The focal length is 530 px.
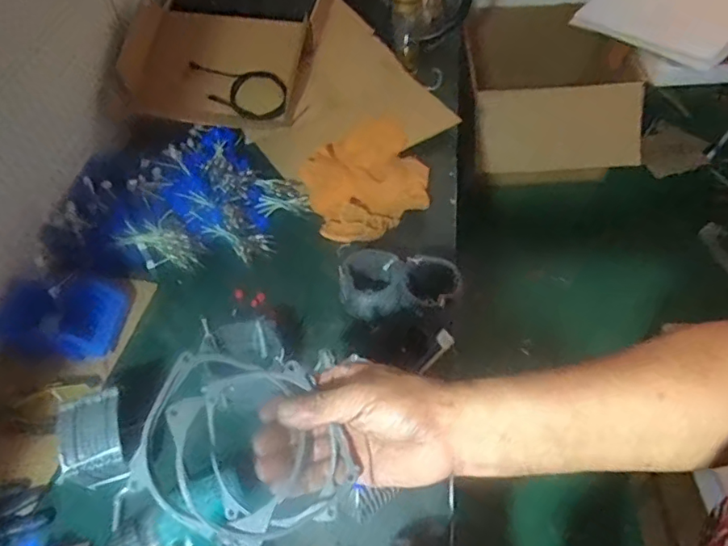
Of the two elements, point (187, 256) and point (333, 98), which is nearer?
point (187, 256)

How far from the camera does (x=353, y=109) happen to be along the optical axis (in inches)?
45.95

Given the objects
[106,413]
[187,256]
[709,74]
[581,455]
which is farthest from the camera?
[709,74]

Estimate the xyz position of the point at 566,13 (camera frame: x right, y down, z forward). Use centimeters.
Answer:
(87.0, -111.2, 227.5)

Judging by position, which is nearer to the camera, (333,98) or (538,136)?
(333,98)

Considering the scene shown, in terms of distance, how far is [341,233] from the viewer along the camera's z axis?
1.014 metres

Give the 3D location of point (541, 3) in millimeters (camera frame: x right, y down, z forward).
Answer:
(789, -1194, 2355)

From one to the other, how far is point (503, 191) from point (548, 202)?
0.172 meters

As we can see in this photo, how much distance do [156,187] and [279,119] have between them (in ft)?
0.996

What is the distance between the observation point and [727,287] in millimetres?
1809

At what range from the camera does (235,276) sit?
3.169 ft

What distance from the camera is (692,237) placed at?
6.410 feet

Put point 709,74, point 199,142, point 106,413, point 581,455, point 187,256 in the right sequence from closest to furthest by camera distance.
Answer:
point 581,455
point 106,413
point 187,256
point 199,142
point 709,74

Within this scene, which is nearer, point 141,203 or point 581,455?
point 581,455

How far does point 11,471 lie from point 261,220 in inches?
22.21

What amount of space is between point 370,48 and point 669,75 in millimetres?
1180

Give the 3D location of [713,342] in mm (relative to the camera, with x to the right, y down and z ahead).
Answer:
(239, 48, 362)

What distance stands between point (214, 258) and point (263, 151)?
29.6cm

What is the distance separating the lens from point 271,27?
117.1 cm

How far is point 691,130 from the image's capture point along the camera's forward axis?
6.979ft

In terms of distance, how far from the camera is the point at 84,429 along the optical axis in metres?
0.700

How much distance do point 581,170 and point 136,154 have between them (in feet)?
5.208

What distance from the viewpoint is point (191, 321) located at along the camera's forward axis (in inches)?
36.94
